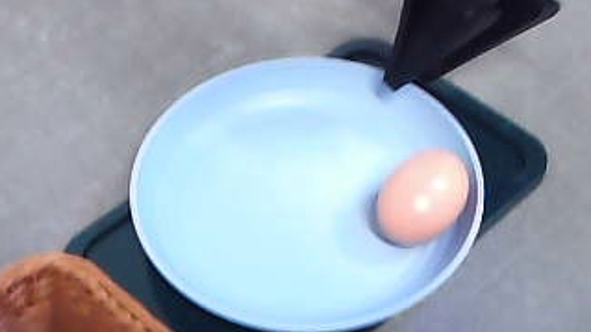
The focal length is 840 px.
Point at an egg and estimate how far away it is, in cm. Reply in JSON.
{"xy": [423, 193], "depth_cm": 47.4}
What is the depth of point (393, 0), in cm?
61.8
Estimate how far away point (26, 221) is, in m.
0.54
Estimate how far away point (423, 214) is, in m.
0.47
